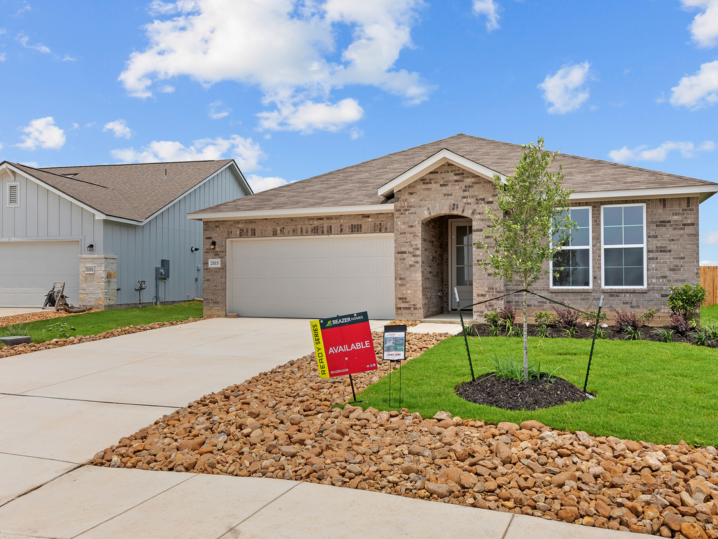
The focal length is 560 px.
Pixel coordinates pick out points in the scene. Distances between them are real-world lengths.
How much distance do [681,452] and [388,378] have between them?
3672 millimetres

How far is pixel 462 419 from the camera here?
540 cm

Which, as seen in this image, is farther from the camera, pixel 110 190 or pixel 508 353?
pixel 110 190

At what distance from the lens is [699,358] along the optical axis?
8449 mm

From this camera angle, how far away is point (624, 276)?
1277 centimetres

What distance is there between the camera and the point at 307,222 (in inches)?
613

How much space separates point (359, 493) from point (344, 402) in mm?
2311

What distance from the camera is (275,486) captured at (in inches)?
165

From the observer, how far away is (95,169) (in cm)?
2869

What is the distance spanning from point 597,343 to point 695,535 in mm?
7125

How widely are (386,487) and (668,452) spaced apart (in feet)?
7.62

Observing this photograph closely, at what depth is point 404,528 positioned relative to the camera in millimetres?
3458

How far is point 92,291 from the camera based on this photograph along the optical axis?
65.8 feet

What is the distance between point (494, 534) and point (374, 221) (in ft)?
38.7

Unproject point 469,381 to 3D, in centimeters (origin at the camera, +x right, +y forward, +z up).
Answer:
(136, 690, -138)

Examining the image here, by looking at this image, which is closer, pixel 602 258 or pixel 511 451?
pixel 511 451

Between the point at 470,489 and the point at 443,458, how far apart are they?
0.49m

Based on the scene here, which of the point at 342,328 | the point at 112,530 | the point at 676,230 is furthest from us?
the point at 676,230

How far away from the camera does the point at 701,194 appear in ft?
40.3

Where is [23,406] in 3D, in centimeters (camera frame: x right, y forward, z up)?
(-395, 668, -161)

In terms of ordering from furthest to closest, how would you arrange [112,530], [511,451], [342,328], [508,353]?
[508,353], [342,328], [511,451], [112,530]

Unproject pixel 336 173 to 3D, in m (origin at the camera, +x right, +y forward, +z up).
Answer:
(-0.73, 18.30, 3.10)
